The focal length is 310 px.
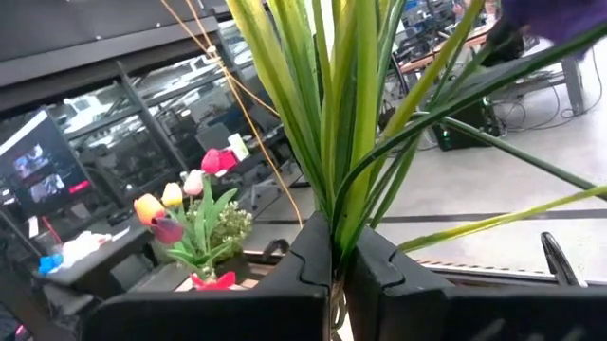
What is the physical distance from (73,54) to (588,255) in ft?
14.329

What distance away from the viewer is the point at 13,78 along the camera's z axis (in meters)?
2.765

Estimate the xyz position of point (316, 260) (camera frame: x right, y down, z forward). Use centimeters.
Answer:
(0.1, 2.0, 6.9)

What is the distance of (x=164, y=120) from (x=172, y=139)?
24.9 cm

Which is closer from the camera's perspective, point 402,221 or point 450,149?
point 402,221

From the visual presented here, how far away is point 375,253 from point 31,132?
1434mm

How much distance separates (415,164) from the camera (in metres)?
2.978

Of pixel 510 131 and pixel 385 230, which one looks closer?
pixel 385 230

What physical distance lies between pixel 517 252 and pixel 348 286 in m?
1.776

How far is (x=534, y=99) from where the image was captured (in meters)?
2.766

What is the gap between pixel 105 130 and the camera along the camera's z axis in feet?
10.922

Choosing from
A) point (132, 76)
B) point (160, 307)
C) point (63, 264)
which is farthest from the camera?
point (132, 76)

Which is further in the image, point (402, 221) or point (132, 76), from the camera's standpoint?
point (132, 76)

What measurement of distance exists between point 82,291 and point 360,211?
1234mm

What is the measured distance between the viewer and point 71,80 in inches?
123.19

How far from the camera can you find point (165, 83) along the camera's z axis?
12.754 ft

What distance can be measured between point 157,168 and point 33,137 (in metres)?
2.676

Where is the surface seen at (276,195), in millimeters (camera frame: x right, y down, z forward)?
(-426, 314, 3952)

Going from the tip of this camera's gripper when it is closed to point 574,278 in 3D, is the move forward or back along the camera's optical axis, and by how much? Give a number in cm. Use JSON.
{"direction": "forward", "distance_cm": 25.2}

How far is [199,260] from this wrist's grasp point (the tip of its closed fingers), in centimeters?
49.7

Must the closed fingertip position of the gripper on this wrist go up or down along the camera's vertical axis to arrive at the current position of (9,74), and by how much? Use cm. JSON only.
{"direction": "up", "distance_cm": 89.3}

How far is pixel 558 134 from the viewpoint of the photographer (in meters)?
2.252

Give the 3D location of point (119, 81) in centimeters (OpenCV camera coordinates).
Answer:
(-219.9, -103.0, 350.6)

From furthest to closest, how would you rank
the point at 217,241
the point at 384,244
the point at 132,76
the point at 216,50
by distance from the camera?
the point at 216,50
the point at 132,76
the point at 217,241
the point at 384,244

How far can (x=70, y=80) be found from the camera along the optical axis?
312.2 centimetres

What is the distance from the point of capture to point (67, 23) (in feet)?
10.291

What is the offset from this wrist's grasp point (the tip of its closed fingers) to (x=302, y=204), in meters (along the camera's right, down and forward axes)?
(-0.092, 0.336, 3.201)
